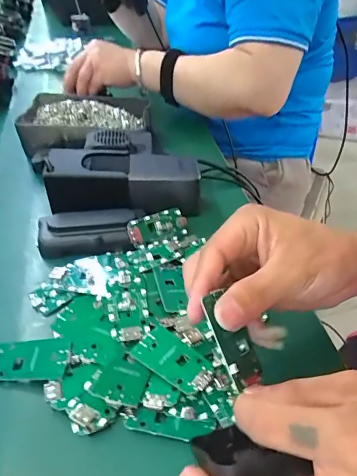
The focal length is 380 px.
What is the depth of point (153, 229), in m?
0.383
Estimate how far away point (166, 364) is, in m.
0.276
